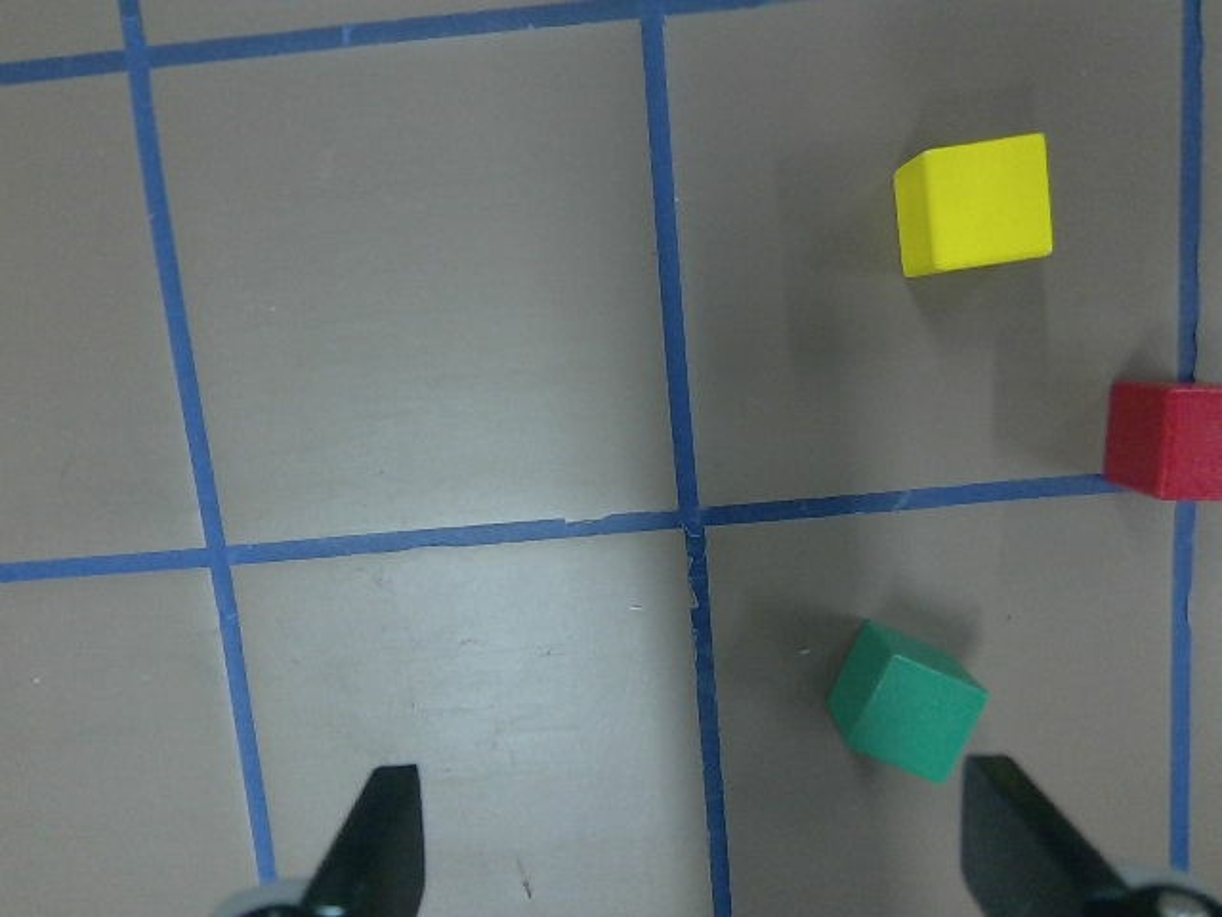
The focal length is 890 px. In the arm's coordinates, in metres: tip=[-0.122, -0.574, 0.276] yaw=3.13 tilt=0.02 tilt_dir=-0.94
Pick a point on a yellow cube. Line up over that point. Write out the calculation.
Yellow cube: pixel (974, 209)
Going straight down, the gripper lands at: (654, 525)
Offset right in the image ≈ 0.134 m
Offset up in the image ≈ 0.139 m
Image right, in the arm's axes = (cos(yaw), sin(yaw)) = (cos(3.13), sin(3.13)) = (-1.000, 0.012)
Image up, in the arm's axes = (-sin(yaw), cos(yaw)) = (-0.012, -1.000)
Move = offset right × image right + offset up × image up = 0.134 × (-1.000, 0.012) + 0.139 × (-0.012, -1.000) = (-0.136, -0.137) m
New position = tip + move = (-0.122, -0.574) + (-0.136, -0.137) = (-0.258, -0.711) m
Distance to move = √((-0.136)² + (-0.137)²) = 0.193 m
Lined up before moving (within 0.02 m)? 0.193 ≥ 0.02, so no
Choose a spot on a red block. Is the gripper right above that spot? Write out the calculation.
Red block: pixel (1165, 425)
Going straight down, the gripper lands at: (654, 525)
Offset right in the image ≈ 0.220 m
Offset up in the image ≈ 0.047 m
Image right, in the arm's axes = (cos(yaw), sin(yaw)) = (cos(3.13), sin(3.13)) = (-1.000, 0.012)
Image up, in the arm's axes = (-sin(yaw), cos(yaw)) = (-0.012, -1.000)
Move = offset right × image right + offset up × image up = 0.220 × (-1.000, 0.012) + 0.047 × (-0.012, -1.000) = (-0.221, -0.044) m
New position = tip + move = (-0.122, -0.574) + (-0.221, -0.044) = (-0.343, -0.618) m
Distance to move = √((-0.221)² + (-0.044)²) = 0.225 m
Lined up (within 0.02 m)? 0.225 ≥ 0.02, so no
